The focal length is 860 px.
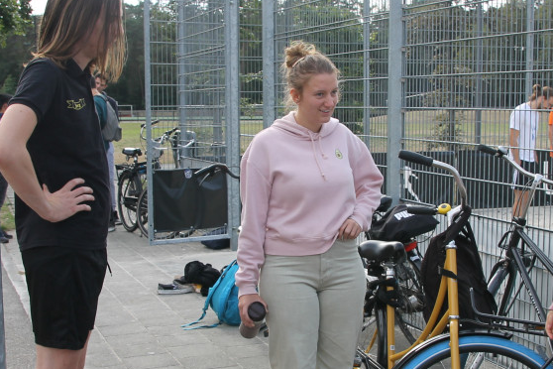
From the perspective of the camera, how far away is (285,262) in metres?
3.44

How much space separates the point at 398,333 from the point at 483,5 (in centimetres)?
197

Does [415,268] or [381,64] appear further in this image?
[381,64]

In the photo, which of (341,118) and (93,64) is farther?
(341,118)

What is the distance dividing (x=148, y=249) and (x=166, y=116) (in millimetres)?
1548

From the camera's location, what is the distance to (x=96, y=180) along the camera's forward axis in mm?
3133

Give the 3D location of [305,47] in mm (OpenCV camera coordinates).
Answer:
(123, -567, 3590)

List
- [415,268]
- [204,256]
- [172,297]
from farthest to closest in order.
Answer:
1. [204,256]
2. [172,297]
3. [415,268]

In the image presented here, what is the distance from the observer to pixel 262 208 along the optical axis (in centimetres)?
344

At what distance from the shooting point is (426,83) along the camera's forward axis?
18.1 feet

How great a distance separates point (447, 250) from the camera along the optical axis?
353cm

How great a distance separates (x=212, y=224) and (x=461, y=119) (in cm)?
469

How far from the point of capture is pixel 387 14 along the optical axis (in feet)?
18.9

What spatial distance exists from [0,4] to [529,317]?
11.5 metres

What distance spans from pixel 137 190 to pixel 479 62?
6716mm

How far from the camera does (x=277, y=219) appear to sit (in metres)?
3.45

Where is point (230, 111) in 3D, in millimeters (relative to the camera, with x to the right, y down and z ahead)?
(-464, -738, 8834)

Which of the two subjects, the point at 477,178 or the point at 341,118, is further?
the point at 341,118

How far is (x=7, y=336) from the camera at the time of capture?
6.36 meters

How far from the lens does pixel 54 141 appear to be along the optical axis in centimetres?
303

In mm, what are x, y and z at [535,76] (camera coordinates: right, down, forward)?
(1383, -573, 4578)

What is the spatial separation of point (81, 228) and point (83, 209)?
78 mm

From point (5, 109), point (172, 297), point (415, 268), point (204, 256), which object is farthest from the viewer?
point (204, 256)
